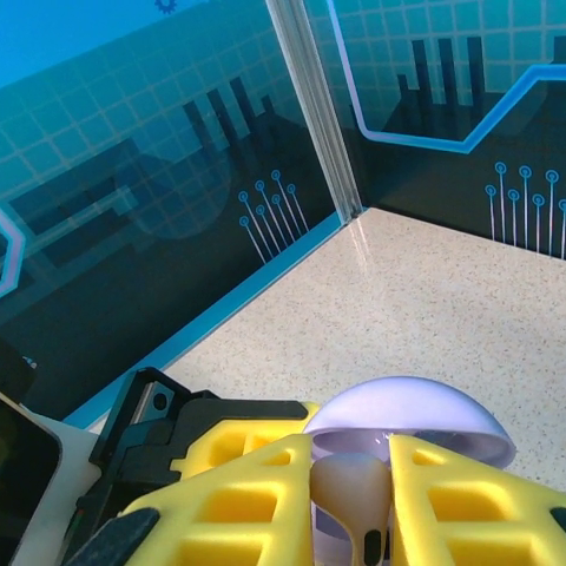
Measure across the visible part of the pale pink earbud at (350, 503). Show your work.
Real span ~ 1.6 cm
Opposite edges: (350, 454), (350, 543)
Span in the image = 543 - 454 = 89 px
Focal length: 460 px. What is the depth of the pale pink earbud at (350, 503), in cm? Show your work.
Distance from the camera = focal length * real span / span in the image = 460 * 1.6 / 89 = 8.3 cm
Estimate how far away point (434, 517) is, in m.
0.062
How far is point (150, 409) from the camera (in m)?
0.156
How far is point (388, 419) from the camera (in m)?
0.096
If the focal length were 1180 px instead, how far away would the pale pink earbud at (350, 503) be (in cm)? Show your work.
Distance from the camera = focal length * real span / span in the image = 1180 * 1.6 / 89 = 21.2 cm
